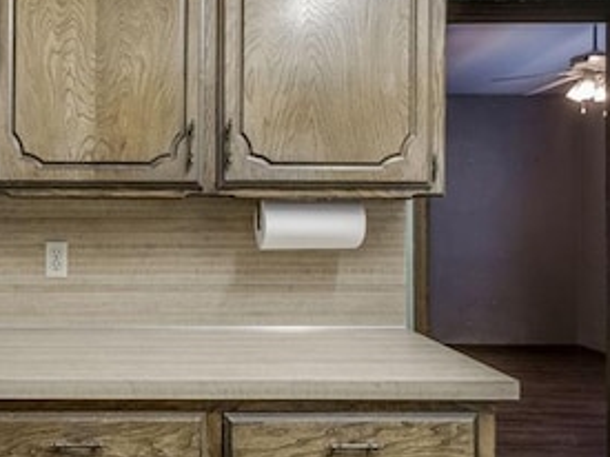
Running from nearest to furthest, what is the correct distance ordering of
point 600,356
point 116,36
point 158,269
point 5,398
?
point 5,398
point 116,36
point 158,269
point 600,356

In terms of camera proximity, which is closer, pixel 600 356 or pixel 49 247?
pixel 49 247

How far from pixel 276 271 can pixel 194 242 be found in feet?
0.81

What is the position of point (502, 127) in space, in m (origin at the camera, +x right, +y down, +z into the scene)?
(1.63, -0.86, 7.39)

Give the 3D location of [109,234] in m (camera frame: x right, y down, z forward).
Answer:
(-0.55, 0.02, 2.26)

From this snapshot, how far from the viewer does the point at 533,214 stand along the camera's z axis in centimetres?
747

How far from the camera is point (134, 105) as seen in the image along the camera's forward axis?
1.92m

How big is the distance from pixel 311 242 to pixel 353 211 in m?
0.13

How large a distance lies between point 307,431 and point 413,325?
107cm

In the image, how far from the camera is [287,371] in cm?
175

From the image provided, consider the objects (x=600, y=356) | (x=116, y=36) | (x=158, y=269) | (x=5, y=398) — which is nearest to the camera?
(x=5, y=398)

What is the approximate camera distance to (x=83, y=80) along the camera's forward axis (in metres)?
1.89

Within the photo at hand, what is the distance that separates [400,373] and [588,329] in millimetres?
6039

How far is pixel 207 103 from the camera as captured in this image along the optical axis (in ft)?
6.41

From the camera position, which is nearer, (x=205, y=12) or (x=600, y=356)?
(x=205, y=12)

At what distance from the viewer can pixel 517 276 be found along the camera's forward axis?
24.5 ft

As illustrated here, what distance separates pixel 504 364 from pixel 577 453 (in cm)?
247

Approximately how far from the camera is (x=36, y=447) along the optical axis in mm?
1596

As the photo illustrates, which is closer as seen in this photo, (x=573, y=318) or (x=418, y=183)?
(x=418, y=183)

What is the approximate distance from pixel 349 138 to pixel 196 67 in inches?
15.9

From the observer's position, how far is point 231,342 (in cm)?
211

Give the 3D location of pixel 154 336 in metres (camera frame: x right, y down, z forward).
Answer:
(-0.41, 0.29, 2.16)

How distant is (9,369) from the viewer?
1.67m
